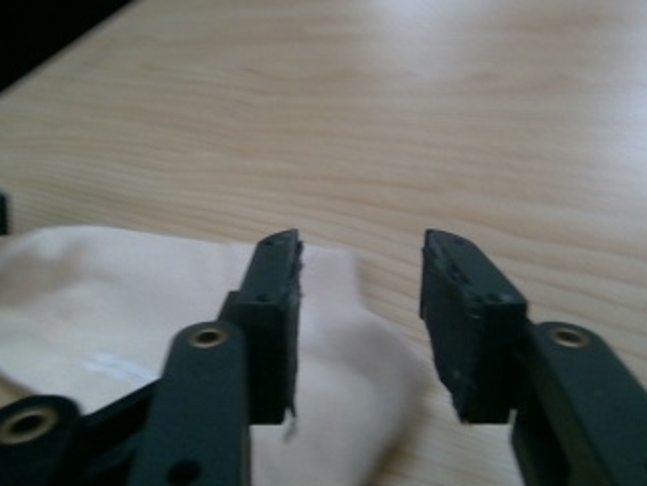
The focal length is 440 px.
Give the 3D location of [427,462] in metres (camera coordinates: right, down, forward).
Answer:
(0.031, 0.065, 0.128)

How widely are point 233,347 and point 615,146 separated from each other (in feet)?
0.63

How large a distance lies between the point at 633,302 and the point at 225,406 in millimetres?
143

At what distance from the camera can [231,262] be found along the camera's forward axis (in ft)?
0.66

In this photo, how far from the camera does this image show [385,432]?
0.447 feet

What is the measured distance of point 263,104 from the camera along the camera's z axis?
291 mm

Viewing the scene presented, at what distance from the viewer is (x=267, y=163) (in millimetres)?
247

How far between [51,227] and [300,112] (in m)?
0.16

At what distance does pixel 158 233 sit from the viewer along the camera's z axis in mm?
231

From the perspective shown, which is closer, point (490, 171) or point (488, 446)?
point (488, 446)

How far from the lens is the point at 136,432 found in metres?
0.06

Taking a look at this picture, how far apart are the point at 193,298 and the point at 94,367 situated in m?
0.05

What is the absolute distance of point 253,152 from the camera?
0.26m

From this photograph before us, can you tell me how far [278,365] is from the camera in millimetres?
75

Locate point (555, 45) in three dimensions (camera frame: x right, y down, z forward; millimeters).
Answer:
(132, -112, 248)

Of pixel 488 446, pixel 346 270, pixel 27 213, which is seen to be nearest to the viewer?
pixel 488 446

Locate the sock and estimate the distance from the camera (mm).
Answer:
(104, 294), 206 mm

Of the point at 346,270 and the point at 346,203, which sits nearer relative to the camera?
the point at 346,270
